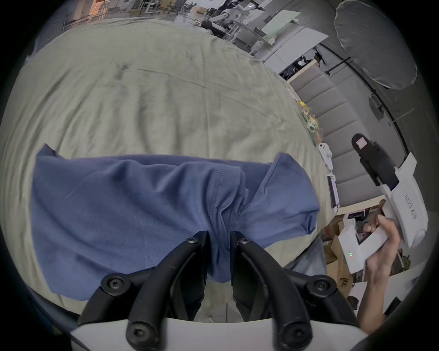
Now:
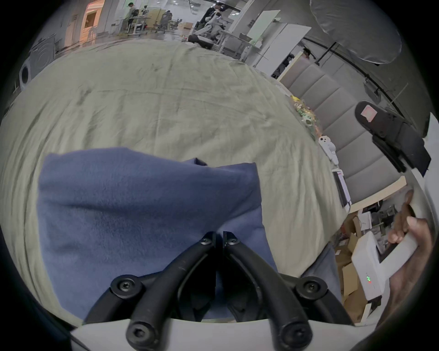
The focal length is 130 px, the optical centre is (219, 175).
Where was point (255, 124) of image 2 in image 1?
[274, 127]
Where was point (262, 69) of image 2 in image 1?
[273, 67]
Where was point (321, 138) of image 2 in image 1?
[321, 145]
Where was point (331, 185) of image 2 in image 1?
[325, 187]
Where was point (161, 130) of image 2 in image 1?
[211, 123]
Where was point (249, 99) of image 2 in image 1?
[268, 103]
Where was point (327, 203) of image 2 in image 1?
[320, 201]
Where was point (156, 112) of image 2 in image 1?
[203, 104]
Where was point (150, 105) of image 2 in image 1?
[196, 96]
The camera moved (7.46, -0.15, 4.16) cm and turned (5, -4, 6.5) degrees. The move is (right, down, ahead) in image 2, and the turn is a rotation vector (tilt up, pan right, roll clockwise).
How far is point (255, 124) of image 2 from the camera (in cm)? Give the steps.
In image 1: (274, 127)
Lens distortion: too large to triangulate
Depth by eye ~ 28.5 cm
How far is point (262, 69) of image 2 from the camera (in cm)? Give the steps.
In image 1: (273, 67)
Lens distortion: too large to triangulate
Depth by eye ~ 223.6 cm
